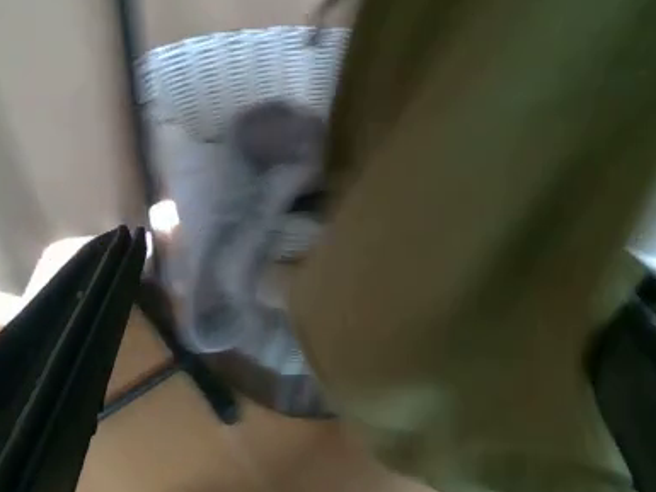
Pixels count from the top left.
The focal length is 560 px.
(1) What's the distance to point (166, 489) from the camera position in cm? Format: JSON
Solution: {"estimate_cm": 74.6}
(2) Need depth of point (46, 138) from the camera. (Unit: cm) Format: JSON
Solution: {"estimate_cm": 74.0}
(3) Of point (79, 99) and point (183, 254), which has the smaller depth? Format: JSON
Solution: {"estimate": "point (183, 254)"}
